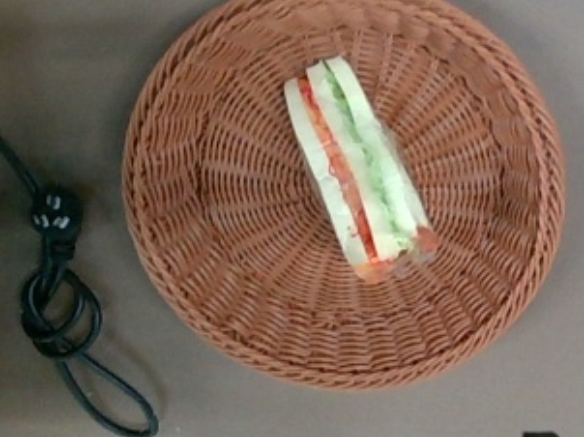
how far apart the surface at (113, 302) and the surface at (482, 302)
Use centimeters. 29.1 cm
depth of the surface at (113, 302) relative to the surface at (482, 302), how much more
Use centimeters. 9.5 cm
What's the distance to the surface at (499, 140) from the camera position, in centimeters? 50.6 cm
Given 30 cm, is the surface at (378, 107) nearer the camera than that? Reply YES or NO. NO
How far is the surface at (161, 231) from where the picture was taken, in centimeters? 54.1 cm
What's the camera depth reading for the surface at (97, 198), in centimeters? 59.0 cm
